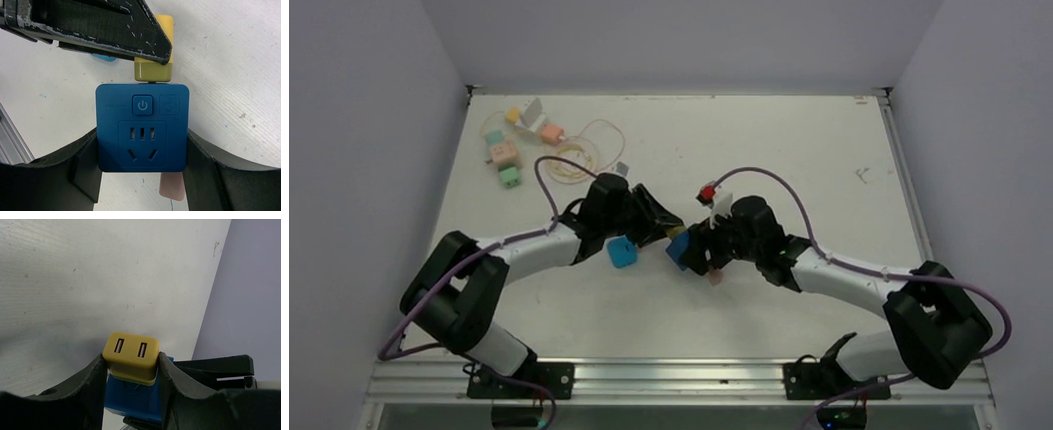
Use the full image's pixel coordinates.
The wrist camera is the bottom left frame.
The real-world width of the yellow plug @ 131,357 is close to 1.6 in.
The socket @ 131,399 lies at roughly 6.0 in from the camera.
From where the picture was taken, the yellow plug @ 131,357 is about 4.9 in away.
